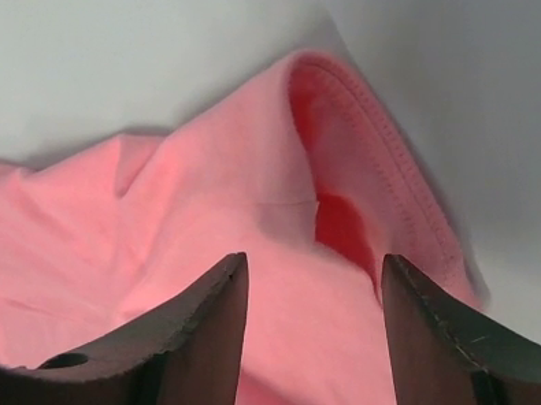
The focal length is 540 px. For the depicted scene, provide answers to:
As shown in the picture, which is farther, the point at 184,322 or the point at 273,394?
the point at 273,394

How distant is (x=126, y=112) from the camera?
0.756 ft

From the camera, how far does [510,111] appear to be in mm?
136

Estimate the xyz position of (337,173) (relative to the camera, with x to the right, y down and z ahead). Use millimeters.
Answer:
(22, -10, 172)

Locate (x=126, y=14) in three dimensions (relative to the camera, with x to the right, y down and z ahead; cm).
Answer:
(-5.6, -7.4, 20.6)

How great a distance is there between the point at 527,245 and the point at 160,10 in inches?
5.96

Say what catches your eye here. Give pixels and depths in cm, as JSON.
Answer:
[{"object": "curved stitched hem", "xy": [371, 166], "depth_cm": 17.1}]

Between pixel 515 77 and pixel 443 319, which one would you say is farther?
pixel 515 77

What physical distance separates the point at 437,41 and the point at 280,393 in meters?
0.17

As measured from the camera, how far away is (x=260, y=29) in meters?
0.17

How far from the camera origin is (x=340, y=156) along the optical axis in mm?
171

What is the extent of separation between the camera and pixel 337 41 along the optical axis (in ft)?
0.51

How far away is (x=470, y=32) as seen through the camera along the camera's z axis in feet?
0.44

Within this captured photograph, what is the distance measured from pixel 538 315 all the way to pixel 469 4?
0.314ft

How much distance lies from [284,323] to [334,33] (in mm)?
117

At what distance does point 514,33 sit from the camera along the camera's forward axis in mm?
127

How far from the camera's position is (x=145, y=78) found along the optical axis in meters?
0.21

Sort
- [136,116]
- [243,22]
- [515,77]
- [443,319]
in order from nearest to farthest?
[443,319] < [515,77] < [243,22] < [136,116]
